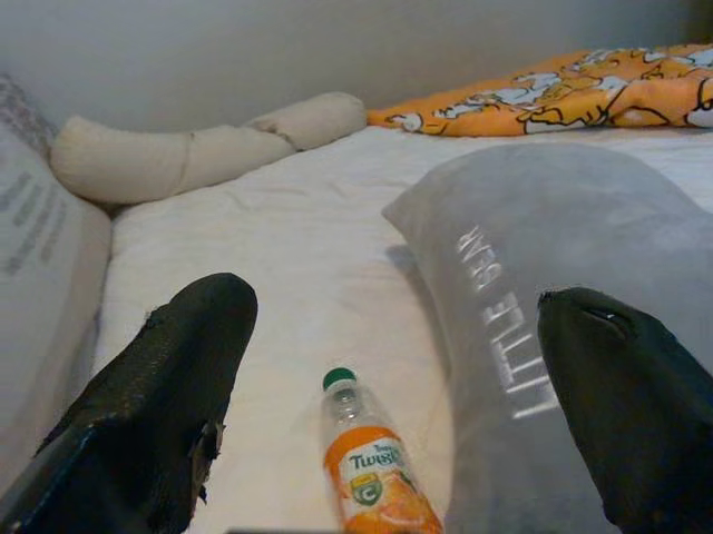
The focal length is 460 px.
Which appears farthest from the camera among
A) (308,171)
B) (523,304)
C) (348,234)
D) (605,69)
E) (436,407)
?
(605,69)

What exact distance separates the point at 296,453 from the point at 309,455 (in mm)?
11

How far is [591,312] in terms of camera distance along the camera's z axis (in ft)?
0.275

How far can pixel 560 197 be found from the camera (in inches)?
12.64

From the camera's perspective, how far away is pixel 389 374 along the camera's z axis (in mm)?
414

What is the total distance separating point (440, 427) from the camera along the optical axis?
35.8cm

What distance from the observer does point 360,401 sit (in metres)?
0.349

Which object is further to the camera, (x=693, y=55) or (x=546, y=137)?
(x=693, y=55)

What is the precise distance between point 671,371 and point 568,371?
24 millimetres

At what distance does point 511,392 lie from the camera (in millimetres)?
235

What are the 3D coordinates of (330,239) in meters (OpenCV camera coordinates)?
(-0.045, -0.039, 0.673)

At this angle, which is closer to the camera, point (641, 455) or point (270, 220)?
point (641, 455)

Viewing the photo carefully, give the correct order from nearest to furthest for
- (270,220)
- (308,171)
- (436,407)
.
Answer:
1. (436,407)
2. (270,220)
3. (308,171)

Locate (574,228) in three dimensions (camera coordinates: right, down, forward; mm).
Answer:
(136, -24, 290)

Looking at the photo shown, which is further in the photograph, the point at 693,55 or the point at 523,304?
the point at 693,55

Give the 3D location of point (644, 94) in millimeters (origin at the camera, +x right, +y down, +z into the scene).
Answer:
(482, -294, 770)

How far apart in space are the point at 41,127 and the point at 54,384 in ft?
2.607

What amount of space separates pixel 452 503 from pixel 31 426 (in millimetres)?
351

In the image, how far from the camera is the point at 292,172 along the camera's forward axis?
0.983 metres

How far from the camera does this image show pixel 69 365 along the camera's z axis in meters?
0.480

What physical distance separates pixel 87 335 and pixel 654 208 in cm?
59.6

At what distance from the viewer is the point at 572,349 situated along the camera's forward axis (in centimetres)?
8.8

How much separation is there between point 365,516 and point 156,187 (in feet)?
3.051
